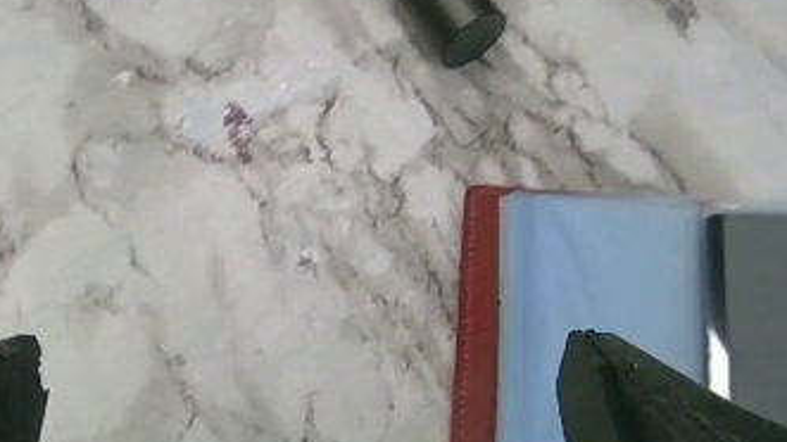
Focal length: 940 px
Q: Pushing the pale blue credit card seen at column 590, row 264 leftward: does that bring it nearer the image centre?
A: yes
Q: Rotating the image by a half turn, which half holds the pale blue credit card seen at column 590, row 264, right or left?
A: left
